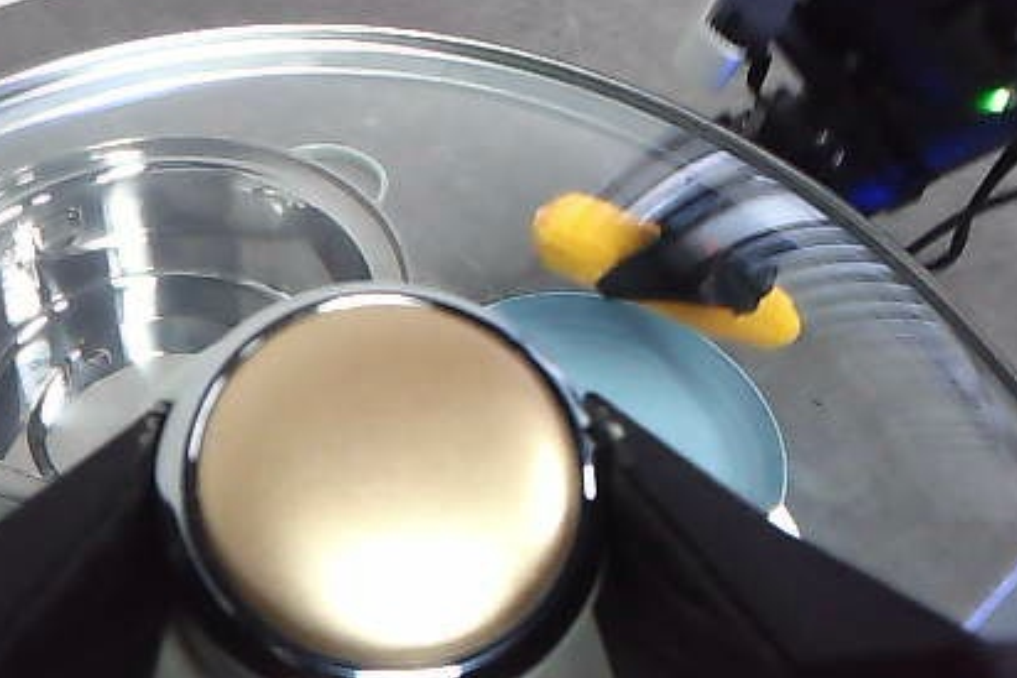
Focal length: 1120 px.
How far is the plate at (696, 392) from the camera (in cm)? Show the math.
Real span: about 17.1 cm
Edge pixels: (522, 296), (785, 455)
Span in the image = sqrt((785 - 522)^2 + (455 - 296)^2) = 307 px
Depth = focal length * real span / span in the image = 1120 * 17.1 / 307 = 62.4 cm
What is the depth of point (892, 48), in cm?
42.8
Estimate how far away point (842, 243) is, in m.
0.220
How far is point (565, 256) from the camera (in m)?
0.340
